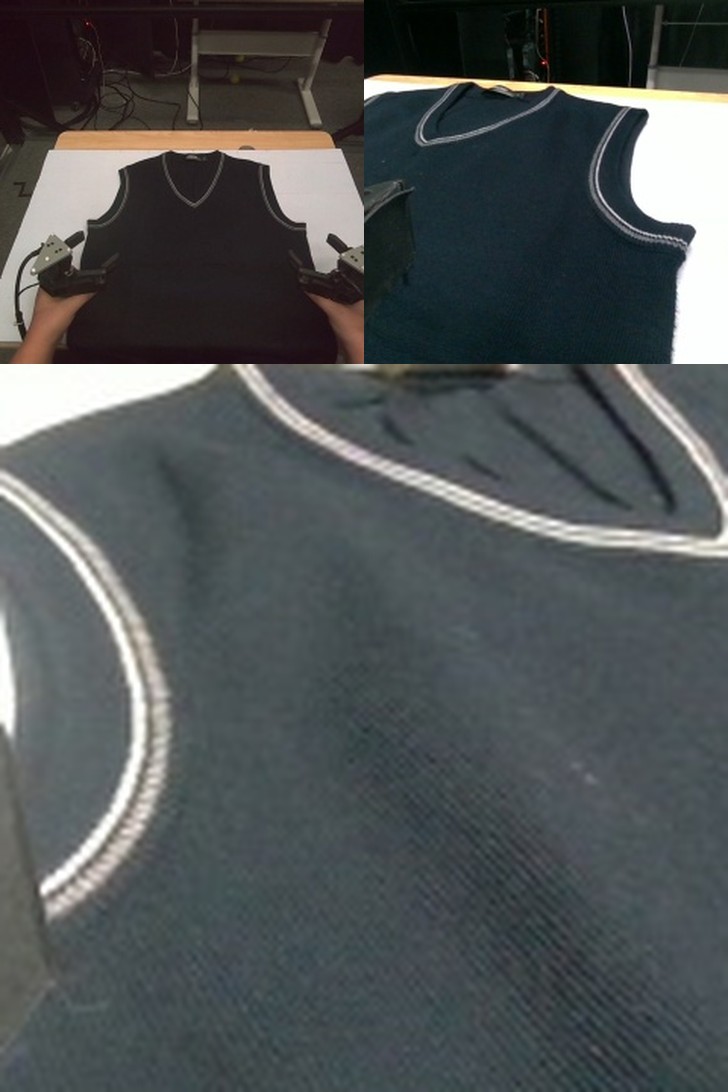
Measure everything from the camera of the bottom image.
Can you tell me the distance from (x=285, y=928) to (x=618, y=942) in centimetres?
5.8

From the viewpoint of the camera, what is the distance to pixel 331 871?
0.198 meters

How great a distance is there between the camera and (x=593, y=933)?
0.620 ft

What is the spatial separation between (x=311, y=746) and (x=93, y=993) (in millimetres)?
71

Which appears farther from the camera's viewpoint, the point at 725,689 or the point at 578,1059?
the point at 725,689

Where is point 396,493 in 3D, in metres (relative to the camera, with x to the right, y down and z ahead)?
(0.012, -0.072, 0.349)

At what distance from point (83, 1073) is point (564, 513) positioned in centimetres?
23.9

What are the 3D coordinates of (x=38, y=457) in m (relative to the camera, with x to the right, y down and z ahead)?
(-0.095, -0.080, 0.353)

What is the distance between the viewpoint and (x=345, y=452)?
373mm

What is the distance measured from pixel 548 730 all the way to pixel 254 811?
0.215 ft

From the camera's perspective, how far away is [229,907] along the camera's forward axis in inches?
7.58

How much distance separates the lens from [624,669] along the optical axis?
0.256m

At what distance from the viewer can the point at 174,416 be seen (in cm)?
38.6

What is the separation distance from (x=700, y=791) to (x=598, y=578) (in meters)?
0.101

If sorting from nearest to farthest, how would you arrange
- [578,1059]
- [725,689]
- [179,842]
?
[578,1059]
[179,842]
[725,689]

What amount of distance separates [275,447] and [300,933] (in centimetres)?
22.4

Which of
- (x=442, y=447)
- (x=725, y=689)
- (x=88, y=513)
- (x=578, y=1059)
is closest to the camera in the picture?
(x=578, y=1059)

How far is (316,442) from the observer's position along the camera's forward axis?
37.7cm

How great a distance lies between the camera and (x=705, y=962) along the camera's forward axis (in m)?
0.184

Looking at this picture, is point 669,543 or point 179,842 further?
point 669,543

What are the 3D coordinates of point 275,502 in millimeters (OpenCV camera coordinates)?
(-24, -65, 335)

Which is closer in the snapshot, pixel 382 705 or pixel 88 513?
pixel 382 705

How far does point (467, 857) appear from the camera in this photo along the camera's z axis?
0.201m
